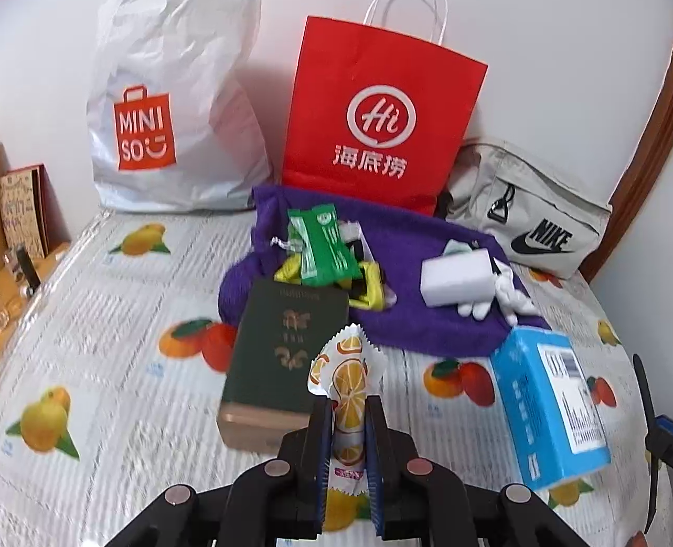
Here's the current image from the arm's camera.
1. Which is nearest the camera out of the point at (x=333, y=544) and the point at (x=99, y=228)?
The point at (x=333, y=544).
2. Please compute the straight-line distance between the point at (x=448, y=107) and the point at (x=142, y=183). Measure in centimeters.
39cm.
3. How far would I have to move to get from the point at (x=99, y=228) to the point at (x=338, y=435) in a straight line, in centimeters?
43cm.
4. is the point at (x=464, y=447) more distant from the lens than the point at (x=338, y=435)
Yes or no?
Yes.
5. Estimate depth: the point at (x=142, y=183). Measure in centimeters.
34cm.
